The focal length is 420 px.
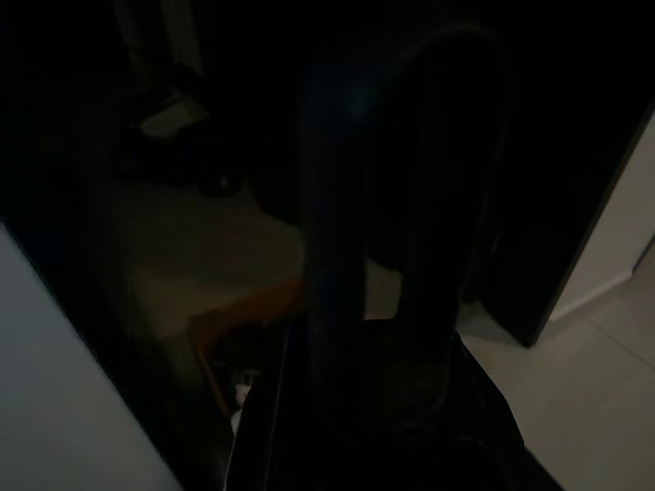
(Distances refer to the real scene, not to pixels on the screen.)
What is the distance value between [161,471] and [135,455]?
6.5 centimetres

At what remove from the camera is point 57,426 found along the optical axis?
1.309ft

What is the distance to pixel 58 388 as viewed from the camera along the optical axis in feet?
1.225

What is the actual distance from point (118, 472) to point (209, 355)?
451mm

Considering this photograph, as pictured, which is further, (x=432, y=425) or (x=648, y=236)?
(x=648, y=236)

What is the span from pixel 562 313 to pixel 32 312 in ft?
3.522

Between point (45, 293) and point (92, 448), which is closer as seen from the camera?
point (45, 293)

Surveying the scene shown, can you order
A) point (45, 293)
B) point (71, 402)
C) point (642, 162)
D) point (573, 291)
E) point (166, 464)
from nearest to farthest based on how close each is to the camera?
point (45, 293) → point (71, 402) → point (166, 464) → point (642, 162) → point (573, 291)

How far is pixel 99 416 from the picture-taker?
42.1 centimetres

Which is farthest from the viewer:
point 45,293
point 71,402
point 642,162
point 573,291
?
point 573,291

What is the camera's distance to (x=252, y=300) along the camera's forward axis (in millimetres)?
947

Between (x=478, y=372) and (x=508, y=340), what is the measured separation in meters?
1.098

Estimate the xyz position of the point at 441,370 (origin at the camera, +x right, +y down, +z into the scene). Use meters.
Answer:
(0.020, 0.022, 0.070)

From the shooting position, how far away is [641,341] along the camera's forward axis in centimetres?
104.8

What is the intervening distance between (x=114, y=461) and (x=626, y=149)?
0.893 m

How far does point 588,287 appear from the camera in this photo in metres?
1.016

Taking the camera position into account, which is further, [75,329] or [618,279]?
[618,279]

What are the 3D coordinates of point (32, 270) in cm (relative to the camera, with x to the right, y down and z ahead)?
(-20.9, 2.1, 29.7)

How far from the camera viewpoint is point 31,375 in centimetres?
35.0

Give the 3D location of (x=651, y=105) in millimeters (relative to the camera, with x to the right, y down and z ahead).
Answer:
(521, -215, 658)

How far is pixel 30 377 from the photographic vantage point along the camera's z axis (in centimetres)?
35.1

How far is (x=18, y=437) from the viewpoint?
15.07 inches

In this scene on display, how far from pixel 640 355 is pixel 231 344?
986mm
